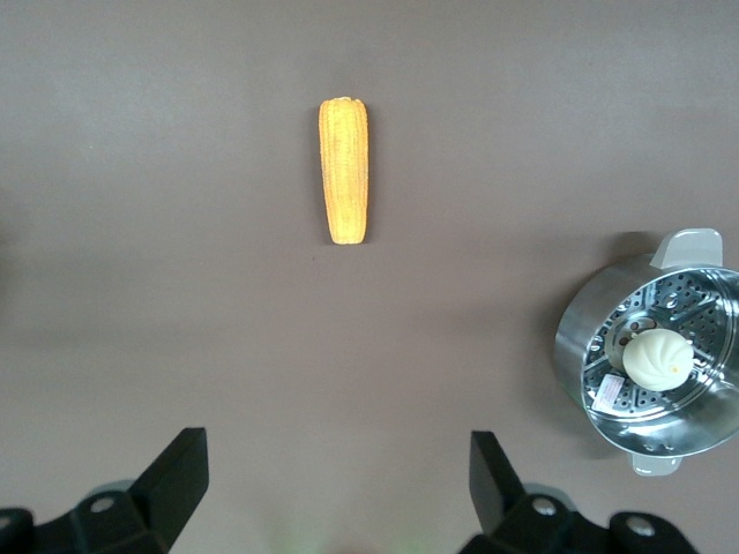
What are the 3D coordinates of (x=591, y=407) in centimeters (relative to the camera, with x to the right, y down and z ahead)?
(29.4, 17.3, 59.5)

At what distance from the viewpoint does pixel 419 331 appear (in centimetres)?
56.8

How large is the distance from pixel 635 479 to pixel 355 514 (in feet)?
1.341

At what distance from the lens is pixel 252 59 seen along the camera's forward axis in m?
0.476

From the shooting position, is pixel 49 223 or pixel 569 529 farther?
pixel 49 223

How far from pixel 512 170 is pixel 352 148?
0.190m

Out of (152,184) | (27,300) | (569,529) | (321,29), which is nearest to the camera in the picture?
(569,529)

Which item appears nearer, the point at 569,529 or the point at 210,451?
the point at 569,529

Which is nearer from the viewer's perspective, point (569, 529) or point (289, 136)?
point (569, 529)

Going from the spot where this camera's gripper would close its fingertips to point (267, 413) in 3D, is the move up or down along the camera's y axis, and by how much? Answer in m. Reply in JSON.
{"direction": "down", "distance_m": 0.120}

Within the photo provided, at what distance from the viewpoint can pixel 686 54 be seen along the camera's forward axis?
0.487 m

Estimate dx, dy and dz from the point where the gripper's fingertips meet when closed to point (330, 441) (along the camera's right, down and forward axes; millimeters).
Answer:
(-46, 162, 445)

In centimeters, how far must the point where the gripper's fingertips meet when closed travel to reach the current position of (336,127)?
36.3

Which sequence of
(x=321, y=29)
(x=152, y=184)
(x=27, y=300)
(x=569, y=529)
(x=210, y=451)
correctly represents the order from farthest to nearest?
1. (x=210, y=451)
2. (x=27, y=300)
3. (x=152, y=184)
4. (x=321, y=29)
5. (x=569, y=529)

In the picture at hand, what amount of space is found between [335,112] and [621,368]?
0.485m

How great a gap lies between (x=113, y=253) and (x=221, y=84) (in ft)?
0.773

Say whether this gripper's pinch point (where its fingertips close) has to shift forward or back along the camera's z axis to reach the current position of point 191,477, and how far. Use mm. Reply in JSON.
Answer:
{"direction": "back", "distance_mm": 27}

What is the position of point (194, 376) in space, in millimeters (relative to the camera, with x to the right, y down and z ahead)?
(-230, 127, 576)

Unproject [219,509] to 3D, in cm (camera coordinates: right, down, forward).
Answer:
(-21.9, 33.1, 63.5)

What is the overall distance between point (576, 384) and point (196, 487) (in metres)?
0.484

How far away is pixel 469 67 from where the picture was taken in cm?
48.4

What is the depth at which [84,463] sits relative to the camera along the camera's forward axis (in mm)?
608

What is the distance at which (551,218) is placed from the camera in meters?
0.532

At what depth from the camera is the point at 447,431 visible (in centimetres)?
60.9

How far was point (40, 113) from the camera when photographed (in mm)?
485

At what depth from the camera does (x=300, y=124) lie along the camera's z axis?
49.6 centimetres

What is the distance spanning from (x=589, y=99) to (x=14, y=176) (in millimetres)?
655
